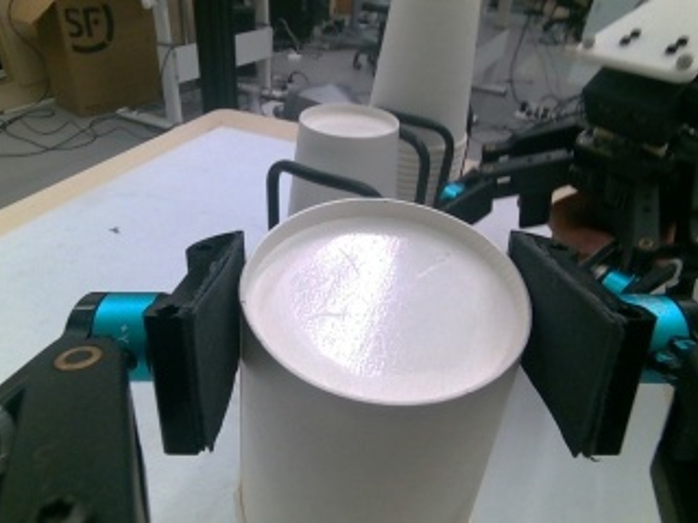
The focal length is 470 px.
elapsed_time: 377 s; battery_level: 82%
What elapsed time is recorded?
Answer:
377 s
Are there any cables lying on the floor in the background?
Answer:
Yes, there are.
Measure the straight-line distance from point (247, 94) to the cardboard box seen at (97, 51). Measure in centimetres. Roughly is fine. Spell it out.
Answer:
Seventy-nine centimetres
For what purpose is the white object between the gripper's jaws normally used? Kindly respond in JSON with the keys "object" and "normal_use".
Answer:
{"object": "cup", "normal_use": "holding beverages for drinking"}
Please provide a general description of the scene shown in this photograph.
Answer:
An inverted white cup is positioned between the two black jaws of a gripper, above a table with a white surface. Further white cups, a black wire-like frame and part of another robotic device are visible beyond it. The background shows a cluttered indoor workspace with a cardboard box and cables on the floor.
